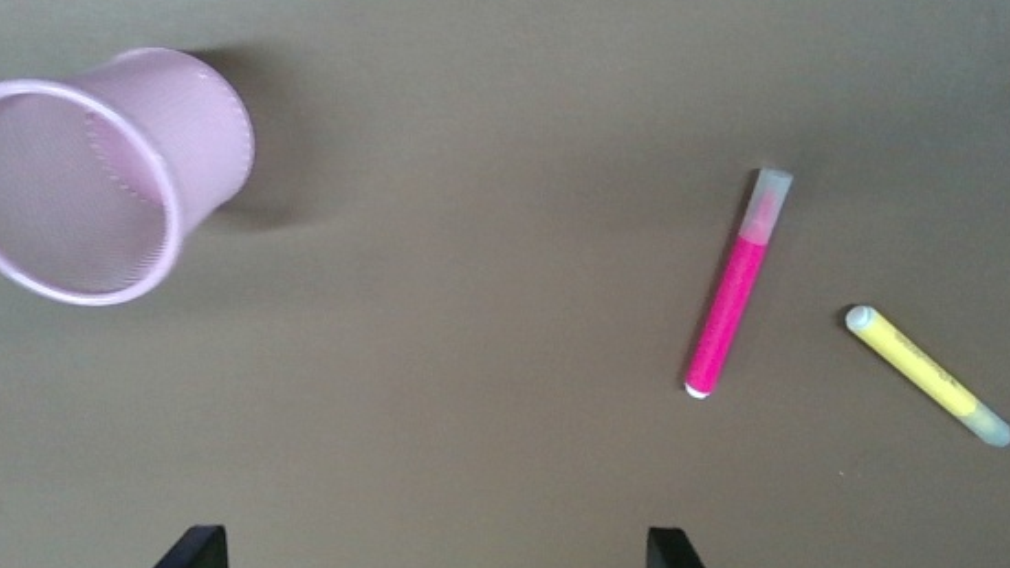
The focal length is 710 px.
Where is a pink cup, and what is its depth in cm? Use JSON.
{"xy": [83, 176], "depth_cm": 33.8}
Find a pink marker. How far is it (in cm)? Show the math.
Position in the image: (734, 305)
Edges: (694, 396), (777, 171)
Apparent size = √((777 − 694)² + (396 − 171)²) = 240 px
Physical size ≈ 13.1 cm
Depth = focal length × physical size ÷ apparent size = 710 × 13.1 ÷ 240 = 38.8 cm
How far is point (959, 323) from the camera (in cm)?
38.7
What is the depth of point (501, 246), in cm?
37.6
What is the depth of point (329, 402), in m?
0.43
